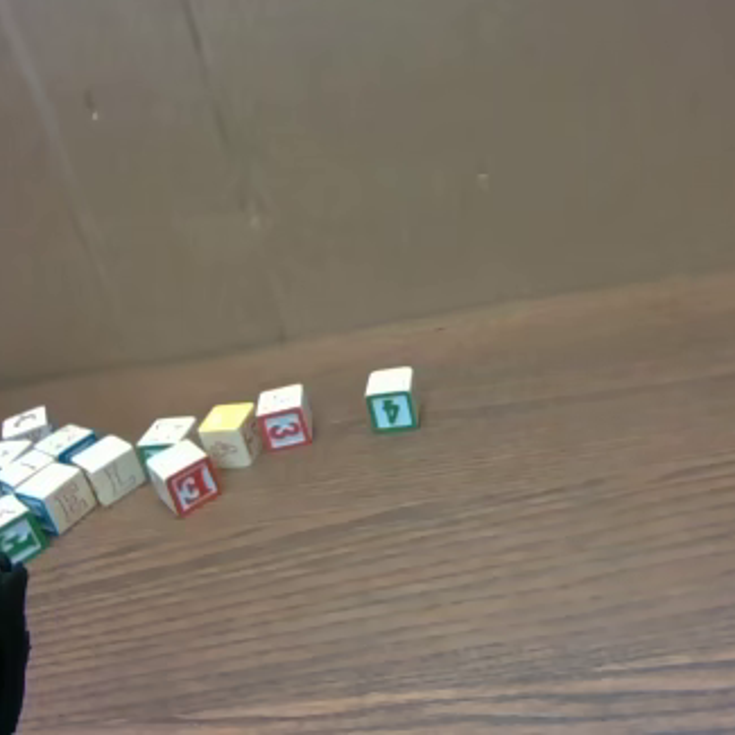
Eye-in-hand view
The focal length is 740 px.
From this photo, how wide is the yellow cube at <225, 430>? Approx. 3.7 centimeters.
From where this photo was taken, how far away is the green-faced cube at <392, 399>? Approx. 47.5 centimeters.
